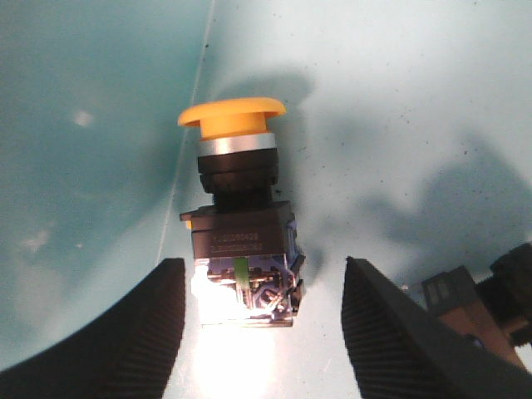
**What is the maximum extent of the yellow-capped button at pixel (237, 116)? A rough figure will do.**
4 centimetres.

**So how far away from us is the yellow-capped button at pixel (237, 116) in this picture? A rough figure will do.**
14 centimetres.

